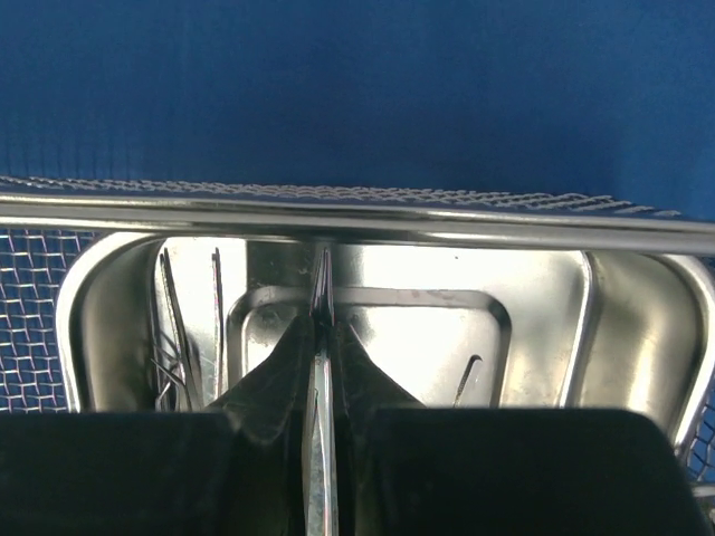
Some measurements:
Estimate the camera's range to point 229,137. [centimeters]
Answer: Close to 14.2 cm.
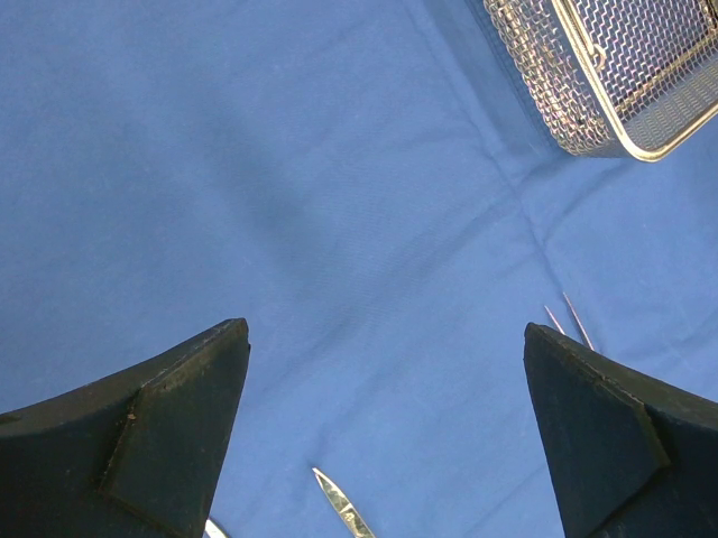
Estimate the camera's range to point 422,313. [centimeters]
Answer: Close to 31.8 cm.
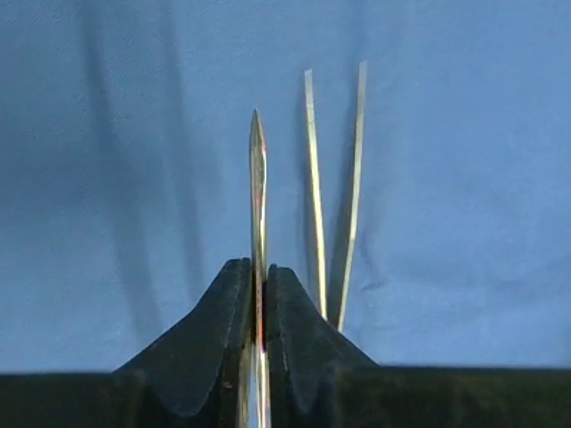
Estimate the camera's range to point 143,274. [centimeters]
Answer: Close to 18.1 cm.
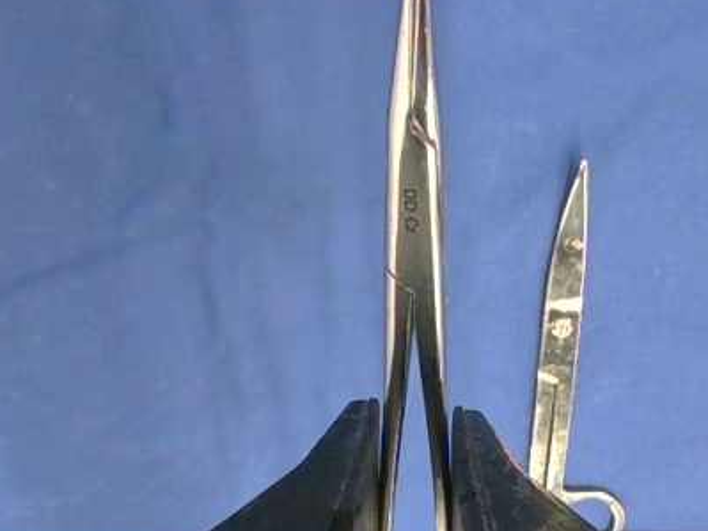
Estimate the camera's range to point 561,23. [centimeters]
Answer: Close to 17.0 cm.
